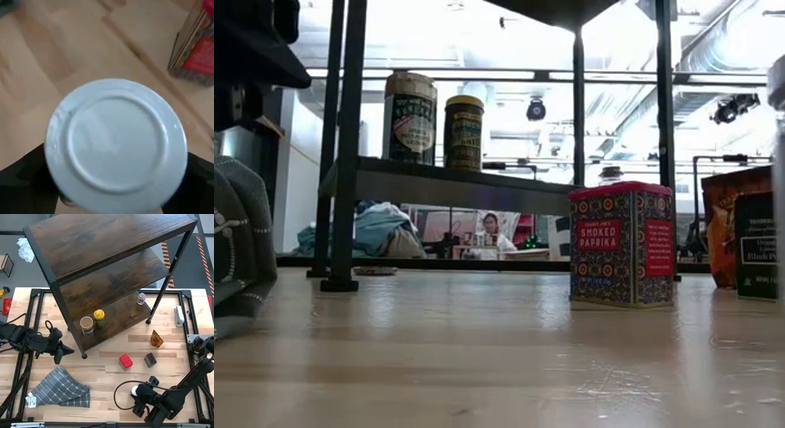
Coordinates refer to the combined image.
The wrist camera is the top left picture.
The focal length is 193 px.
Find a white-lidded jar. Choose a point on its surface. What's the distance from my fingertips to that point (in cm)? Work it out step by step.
Where the fingertips would meet: at (105, 140), depth ≈ 10.9 cm
White-lidded jar: at (116, 142), depth ≈ 6.6 cm
Ahead = object depth - fingertip depth = 6.6 - 10.9 = -4.3 cm
Right of the fingertips ≈ 0.0 cm
Down from the fingertips ≈ -0.6 cm
Distance = √(ahead² + right² + down²) = √((-4.3)² + 0.0² + (-0.6)²) = 4.3 cm
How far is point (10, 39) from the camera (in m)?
0.221
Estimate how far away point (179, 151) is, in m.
0.066
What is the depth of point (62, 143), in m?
0.068
